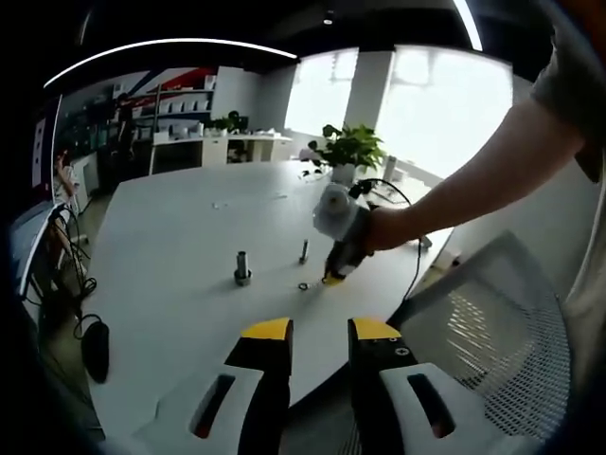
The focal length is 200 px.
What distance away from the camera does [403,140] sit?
2383 mm

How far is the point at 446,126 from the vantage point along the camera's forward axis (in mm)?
1883

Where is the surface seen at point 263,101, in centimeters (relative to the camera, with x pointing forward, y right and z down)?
(472.0, -154.2, -369.0)

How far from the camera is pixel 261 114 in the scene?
488.3cm

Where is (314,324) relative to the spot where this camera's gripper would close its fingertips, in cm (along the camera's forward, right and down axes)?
(18.9, -0.2, 10.6)

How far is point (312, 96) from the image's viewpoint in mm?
3489

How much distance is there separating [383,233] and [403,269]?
0.272 metres

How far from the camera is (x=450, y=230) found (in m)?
0.836

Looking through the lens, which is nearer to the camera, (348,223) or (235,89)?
(348,223)

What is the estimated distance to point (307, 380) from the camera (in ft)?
0.731

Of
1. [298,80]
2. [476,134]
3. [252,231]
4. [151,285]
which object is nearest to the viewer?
[151,285]

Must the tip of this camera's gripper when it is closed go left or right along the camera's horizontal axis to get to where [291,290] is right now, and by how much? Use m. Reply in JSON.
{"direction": "left", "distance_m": 0.048}

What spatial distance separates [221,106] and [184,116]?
108.5 cm

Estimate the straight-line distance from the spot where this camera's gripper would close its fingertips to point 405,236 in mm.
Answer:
196

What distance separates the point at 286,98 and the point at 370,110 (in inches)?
103.08

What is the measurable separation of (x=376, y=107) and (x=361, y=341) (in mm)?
3103

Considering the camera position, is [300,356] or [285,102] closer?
[300,356]

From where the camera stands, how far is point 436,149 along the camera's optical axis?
208.9 centimetres

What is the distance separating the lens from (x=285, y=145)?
3.270 meters

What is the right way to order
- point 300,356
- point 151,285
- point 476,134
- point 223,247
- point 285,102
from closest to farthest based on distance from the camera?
point 300,356 < point 151,285 < point 223,247 < point 476,134 < point 285,102

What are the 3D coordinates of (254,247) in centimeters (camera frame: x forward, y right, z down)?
(46.5, -15.2, 3.9)

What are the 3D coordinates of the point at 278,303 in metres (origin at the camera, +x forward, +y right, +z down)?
(0.338, -0.069, 0.129)

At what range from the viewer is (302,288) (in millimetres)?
382

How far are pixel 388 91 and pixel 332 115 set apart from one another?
1.249m

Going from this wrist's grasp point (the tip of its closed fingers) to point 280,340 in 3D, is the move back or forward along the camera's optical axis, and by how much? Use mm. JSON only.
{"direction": "back", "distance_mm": 38}

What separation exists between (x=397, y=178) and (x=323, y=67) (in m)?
3.343

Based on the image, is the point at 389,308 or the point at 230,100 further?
the point at 230,100
